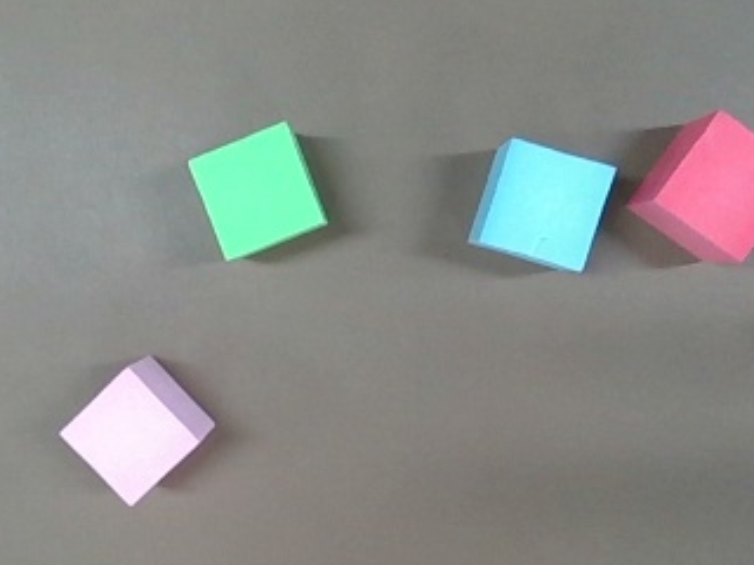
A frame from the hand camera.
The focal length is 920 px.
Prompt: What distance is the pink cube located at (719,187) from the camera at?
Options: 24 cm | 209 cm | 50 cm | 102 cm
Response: 50 cm

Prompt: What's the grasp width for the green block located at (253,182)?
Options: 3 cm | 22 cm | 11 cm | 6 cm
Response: 6 cm

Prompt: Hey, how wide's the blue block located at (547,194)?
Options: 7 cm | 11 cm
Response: 7 cm

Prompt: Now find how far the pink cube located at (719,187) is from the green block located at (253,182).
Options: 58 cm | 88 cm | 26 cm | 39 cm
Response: 26 cm

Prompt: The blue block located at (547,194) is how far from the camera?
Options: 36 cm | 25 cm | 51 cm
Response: 51 cm

